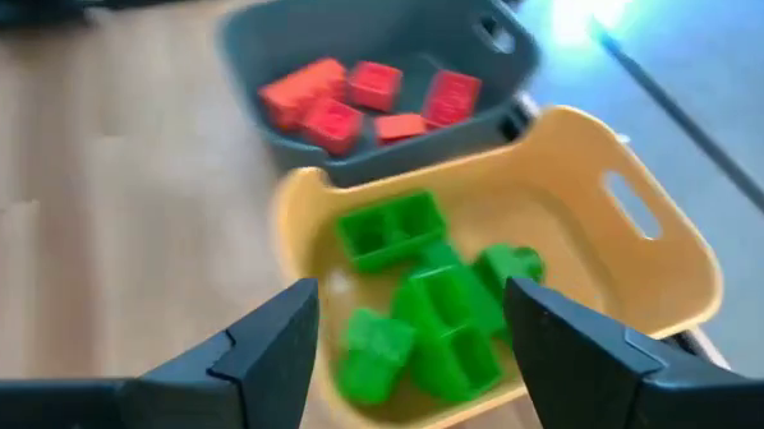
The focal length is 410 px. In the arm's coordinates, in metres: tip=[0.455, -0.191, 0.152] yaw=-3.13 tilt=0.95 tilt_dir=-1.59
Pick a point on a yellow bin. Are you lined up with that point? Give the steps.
Yellow bin: pixel (676, 268)
Where the gripper would land if it went straight down: (392, 382)
Error right in the image ~ 0.154 m
Error up in the image ~ 0.057 m
Image right, in the arm's axes = (cos(yaw), sin(yaw)) = (cos(-3.13), sin(-3.13)) = (-1.000, -0.012)
Image up, in the arm's axes = (-sin(yaw), cos(yaw)) = (0.012, -1.000)
Move = error right * image right + error up * image up = 0.154 * (-1.000, -0.012) + 0.057 * (0.012, -1.000) = (-0.153, -0.059) m
Target = tip + move = (0.455, -0.191) + (-0.153, -0.059) = (0.302, -0.250) m
Length of the move = sqrt((-0.153)**2 + (-0.059)**2) = 0.164 m
Lined up (within 0.02 m)? 0.164 >= 0.02, so no
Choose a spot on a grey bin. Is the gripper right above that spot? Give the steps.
Grey bin: pixel (491, 44)
Where the gripper would land if it went straight down: (392, 382)
Error right in the image ~ 0.083 m
Error up in the image ~ 0.253 m
Image right, in the arm's axes = (cos(yaw), sin(yaw)) = (cos(-3.13), sin(-3.13)) = (-1.000, -0.012)
Image up, in the arm's axes = (-sin(yaw), cos(yaw)) = (0.012, -1.000)
Move = error right * image right + error up * image up = 0.083 * (-1.000, -0.012) + 0.253 * (0.012, -1.000) = (-0.080, -0.254) m
Target = tip + move = (0.455, -0.191) + (-0.080, -0.254) = (0.375, -0.445) m
Length of the move = sqrt((-0.080)**2 + (-0.254)**2) = 0.266 m
Lined up (within 0.02 m)? 0.266 >= 0.02, so no
